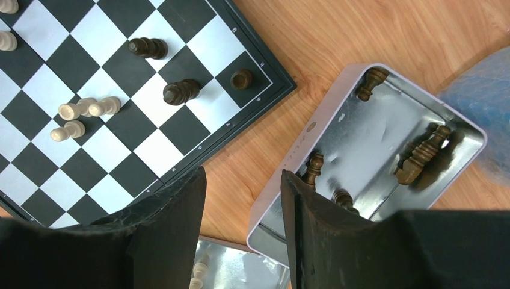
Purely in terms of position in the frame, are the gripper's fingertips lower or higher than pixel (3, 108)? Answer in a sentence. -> In the frame, the gripper's fingertips appear lower than pixel (3, 108).
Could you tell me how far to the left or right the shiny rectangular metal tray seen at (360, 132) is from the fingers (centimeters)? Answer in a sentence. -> To line the gripper up with the shiny rectangular metal tray seen at (360, 132), it needs to move 10.9 centimeters to the right.
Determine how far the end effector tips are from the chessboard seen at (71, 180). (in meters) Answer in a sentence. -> The Euclidean distance from the gripper fingertips to the chessboard seen at (71, 180) is 0.209 meters.
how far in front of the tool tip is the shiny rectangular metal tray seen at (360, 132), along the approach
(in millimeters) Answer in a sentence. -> To be level with the shiny rectangular metal tray seen at (360, 132), the gripper must still advance 85 millimeters.
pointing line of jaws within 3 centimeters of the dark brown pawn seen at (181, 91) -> No.
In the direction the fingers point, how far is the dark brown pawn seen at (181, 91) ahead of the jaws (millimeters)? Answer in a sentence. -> The forward offset of the dark brown pawn seen at (181, 91) from the gripper's fingertips along the approach axis is 62 millimeters.
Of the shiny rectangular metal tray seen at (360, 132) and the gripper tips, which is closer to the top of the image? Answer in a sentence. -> The shiny rectangular metal tray seen at (360, 132) is nearer the top of the image than the gripper tips.
